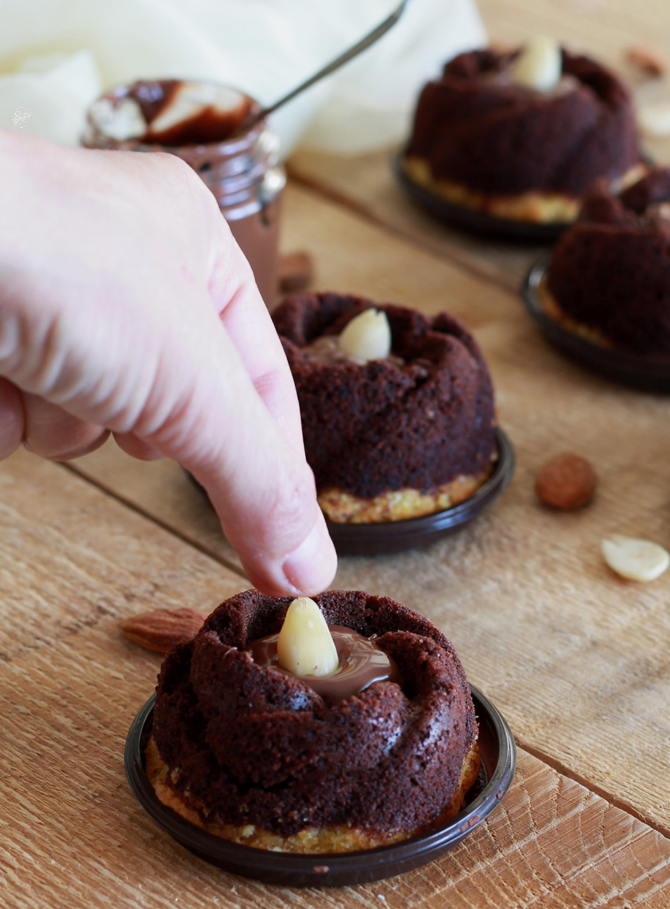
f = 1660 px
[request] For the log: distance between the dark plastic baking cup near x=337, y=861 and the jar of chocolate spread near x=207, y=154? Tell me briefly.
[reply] The distance is about 25.4 centimetres.
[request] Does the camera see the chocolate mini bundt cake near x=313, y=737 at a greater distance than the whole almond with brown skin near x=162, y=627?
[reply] No.
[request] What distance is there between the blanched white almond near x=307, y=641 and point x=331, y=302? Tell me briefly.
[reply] That's roughly 17.4 centimetres.
